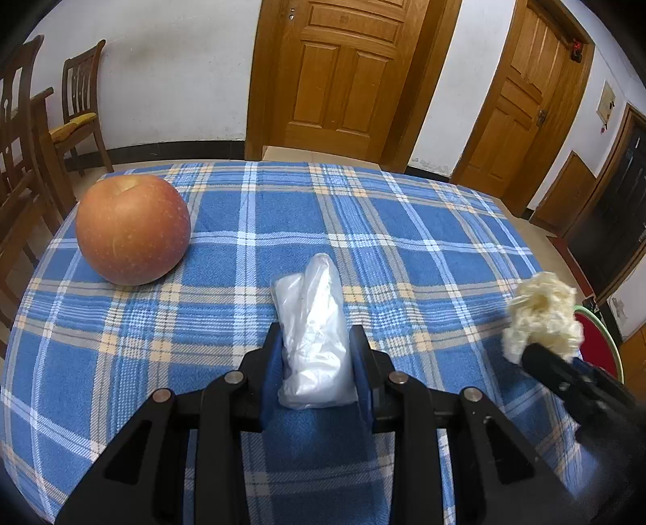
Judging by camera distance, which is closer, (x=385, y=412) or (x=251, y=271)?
(x=385, y=412)

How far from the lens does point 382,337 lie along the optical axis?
0.457 feet

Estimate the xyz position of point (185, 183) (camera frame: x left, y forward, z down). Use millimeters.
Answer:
(131, 206, -82)

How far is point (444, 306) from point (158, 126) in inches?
64.38

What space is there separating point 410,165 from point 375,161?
0.278m

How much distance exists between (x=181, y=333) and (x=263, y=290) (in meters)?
0.056

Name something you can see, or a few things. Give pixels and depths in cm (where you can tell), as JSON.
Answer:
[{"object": "large reddish apple", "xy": [133, 228], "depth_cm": 9.9}, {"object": "clear plastic bag", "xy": [313, 327]}, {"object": "blue plaid tablecloth", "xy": [403, 250], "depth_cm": 19.0}]

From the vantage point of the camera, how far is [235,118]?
1.136 metres

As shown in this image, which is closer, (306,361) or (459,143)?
(306,361)

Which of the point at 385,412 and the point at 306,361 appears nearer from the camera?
the point at 385,412

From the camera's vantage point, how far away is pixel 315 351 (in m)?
0.103

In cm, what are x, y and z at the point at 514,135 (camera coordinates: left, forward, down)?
(-158.6, 133.6, -107.5)

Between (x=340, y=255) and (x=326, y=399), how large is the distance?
0.103 metres

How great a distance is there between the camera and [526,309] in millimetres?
114

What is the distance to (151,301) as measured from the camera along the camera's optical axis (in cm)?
12.5

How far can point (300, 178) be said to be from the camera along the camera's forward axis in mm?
235

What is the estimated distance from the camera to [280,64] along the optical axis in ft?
3.536

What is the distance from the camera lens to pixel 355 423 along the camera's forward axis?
105 mm
